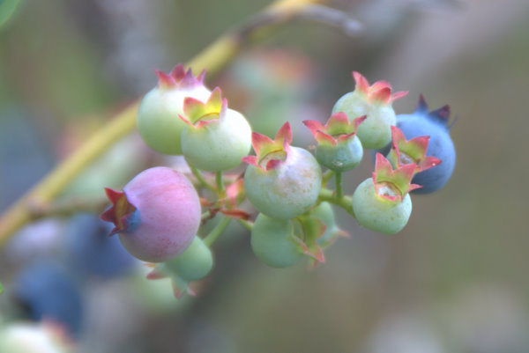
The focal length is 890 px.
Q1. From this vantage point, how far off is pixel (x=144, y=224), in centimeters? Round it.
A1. 11 centimeters

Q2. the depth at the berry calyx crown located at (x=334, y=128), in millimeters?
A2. 111 millimeters

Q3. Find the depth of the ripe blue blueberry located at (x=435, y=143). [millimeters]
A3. 122 millimeters

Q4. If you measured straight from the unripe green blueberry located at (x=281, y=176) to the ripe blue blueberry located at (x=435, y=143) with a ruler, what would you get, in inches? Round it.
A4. 1 inch

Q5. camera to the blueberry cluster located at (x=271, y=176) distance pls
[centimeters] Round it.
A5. 11 centimeters

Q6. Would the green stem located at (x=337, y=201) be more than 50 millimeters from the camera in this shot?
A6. yes

